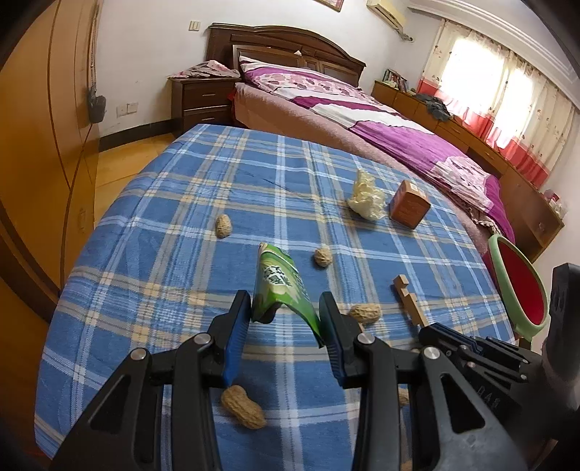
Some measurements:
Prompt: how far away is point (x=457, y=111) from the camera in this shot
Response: 2128 mm.

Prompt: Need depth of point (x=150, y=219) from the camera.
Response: 195 mm.

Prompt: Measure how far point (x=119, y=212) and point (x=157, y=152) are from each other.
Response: 1510 mm.

